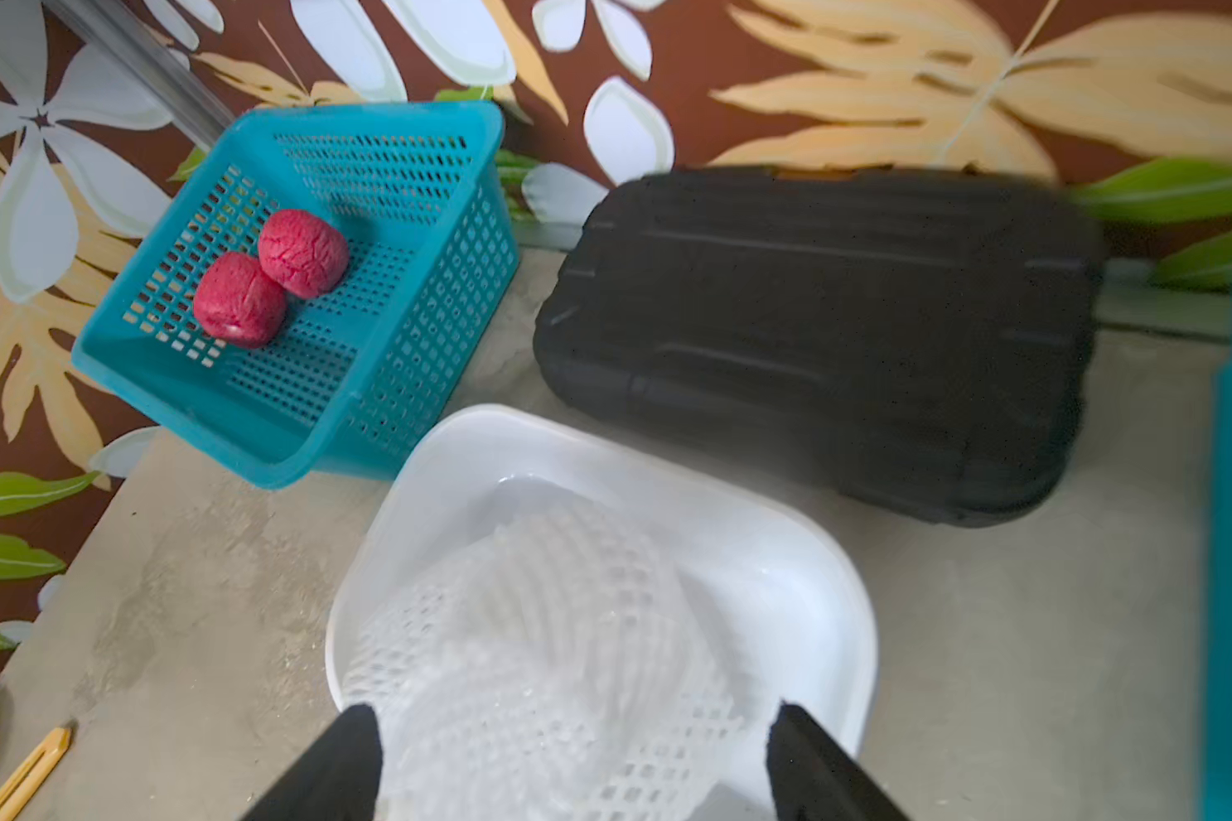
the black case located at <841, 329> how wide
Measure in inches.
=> 5.5
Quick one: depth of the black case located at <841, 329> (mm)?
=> 246
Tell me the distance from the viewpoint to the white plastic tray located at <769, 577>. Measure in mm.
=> 270
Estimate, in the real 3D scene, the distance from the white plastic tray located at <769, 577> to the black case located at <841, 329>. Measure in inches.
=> 4.5
